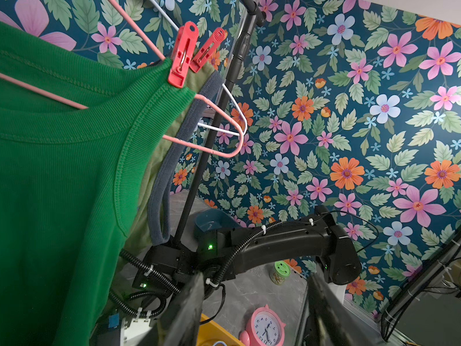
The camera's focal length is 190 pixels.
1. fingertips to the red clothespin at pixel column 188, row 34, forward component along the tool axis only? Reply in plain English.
In the pointing direction, the distance still to close between the jaws and the red clothespin at pixel column 188, row 34 is 158 millimeters.
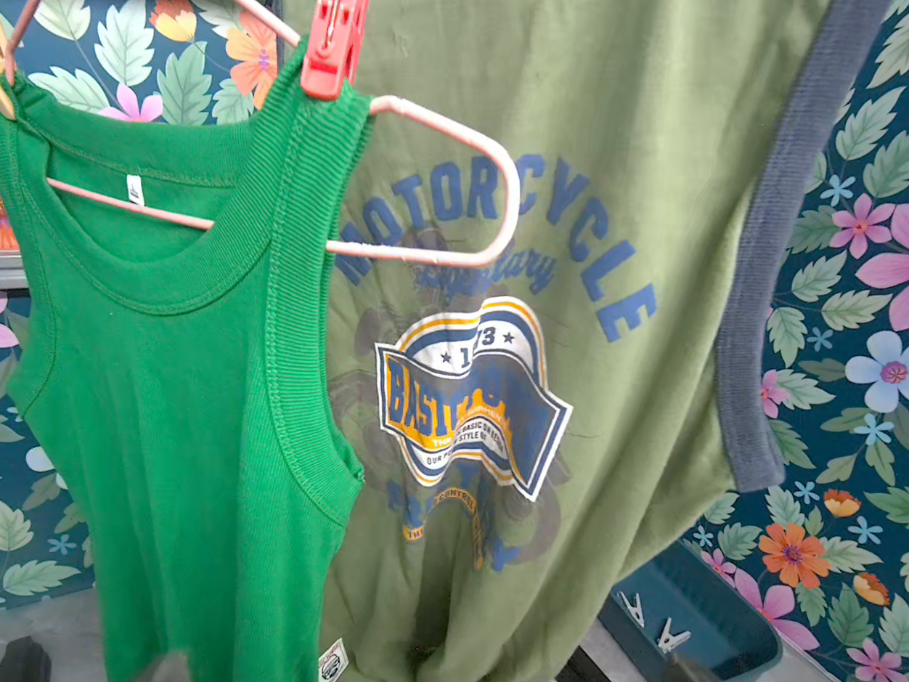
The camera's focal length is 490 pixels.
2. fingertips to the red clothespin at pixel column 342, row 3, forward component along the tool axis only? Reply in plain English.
In the pointing direction, the distance still to close between the jaws and the red clothespin at pixel column 342, row 3 is 142 millimeters.
